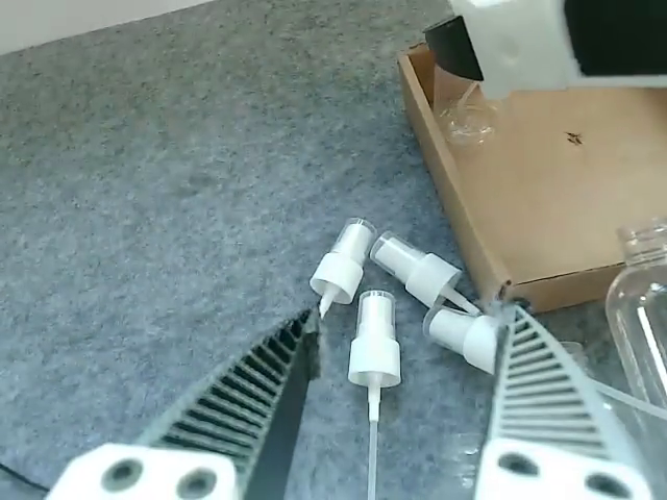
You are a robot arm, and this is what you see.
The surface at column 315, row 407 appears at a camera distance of 21.5 cm.
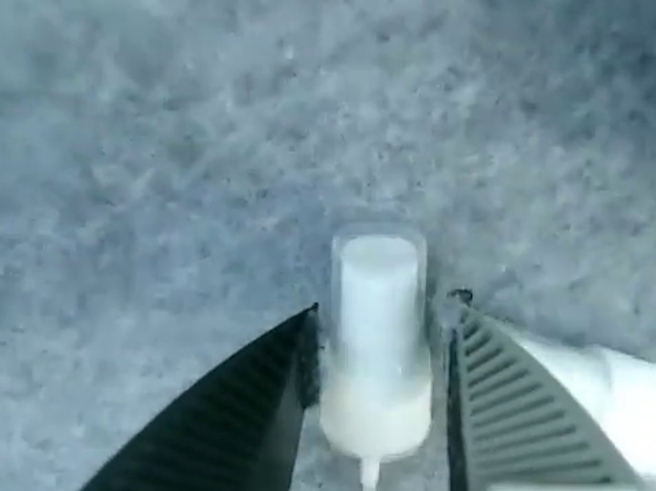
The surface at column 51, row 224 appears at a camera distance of 12.2 cm.
